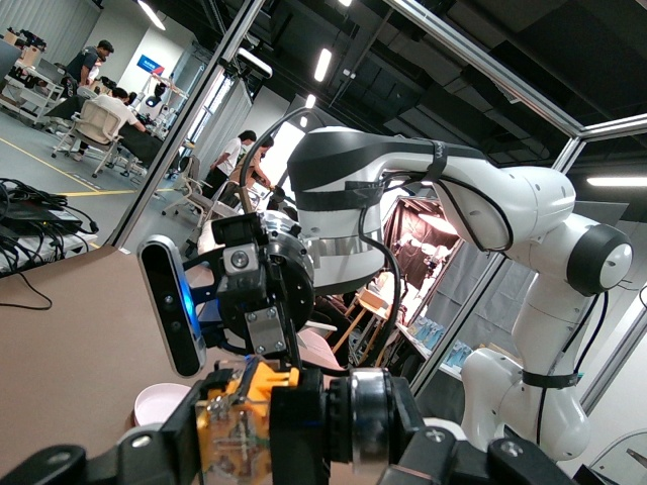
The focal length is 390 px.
how far between the spot at pixel (530, 368) and the switch at (244, 425)
a. 27.6 inches
b. 17.4 inches
a
Calculate the distance from the spot at pixel (377, 154) to the spot at pixel (194, 351).
a. 15.7 inches
b. 11.1 inches
b
Measure how far the spot at pixel (105, 323) and the spot at pixel (139, 398) are from each other.
a. 5.0 inches
b. 10.7 inches
b
